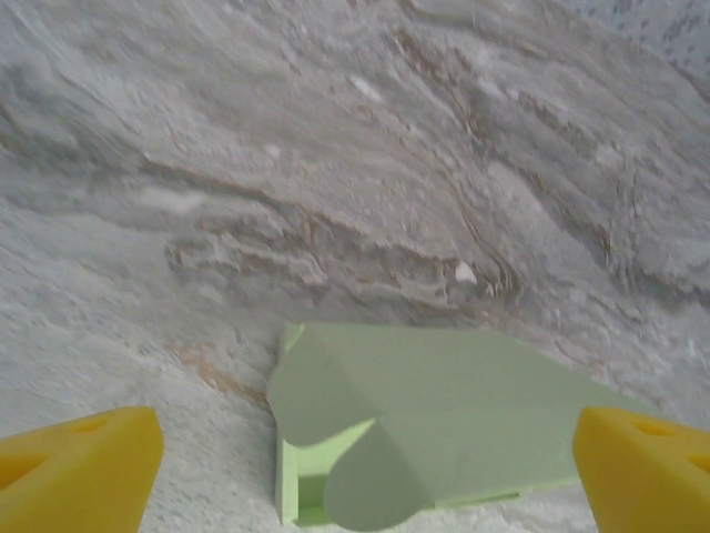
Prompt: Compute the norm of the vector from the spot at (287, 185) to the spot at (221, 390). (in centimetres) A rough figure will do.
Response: Best guess: 15 centimetres.

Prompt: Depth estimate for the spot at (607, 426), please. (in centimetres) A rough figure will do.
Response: Around 8 centimetres.

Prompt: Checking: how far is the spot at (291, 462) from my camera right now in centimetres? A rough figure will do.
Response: Looks like 23 centimetres.

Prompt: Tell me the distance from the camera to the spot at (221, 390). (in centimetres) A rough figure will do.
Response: I'd say 25 centimetres.

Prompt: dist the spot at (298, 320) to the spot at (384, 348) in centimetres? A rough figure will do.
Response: Roughly 8 centimetres in a straight line.

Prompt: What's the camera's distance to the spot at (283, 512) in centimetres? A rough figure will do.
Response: About 22 centimetres.

